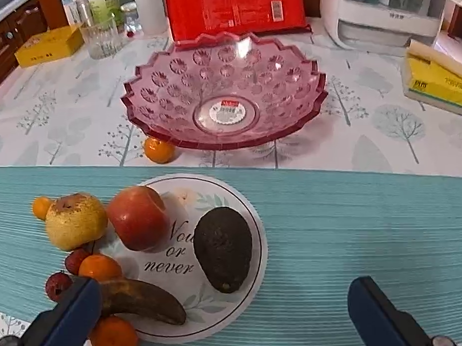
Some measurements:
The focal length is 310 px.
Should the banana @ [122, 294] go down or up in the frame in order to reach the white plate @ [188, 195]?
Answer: Up.
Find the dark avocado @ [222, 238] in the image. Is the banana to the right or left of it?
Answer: Left.
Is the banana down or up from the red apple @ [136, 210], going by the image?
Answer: Down.
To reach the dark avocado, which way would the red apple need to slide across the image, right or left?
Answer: Right.
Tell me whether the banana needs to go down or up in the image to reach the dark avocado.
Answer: Up.
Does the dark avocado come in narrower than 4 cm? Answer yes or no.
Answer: No.
